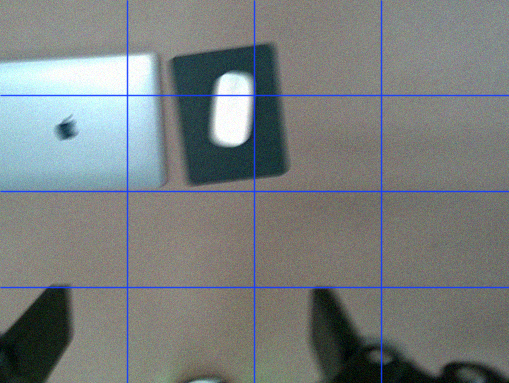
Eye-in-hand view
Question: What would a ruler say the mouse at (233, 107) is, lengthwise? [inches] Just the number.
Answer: 4.4

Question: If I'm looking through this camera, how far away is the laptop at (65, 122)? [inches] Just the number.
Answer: 25.8

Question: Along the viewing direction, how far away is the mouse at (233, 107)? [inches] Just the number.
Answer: 24.7

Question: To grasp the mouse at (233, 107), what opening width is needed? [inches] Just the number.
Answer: 2.3

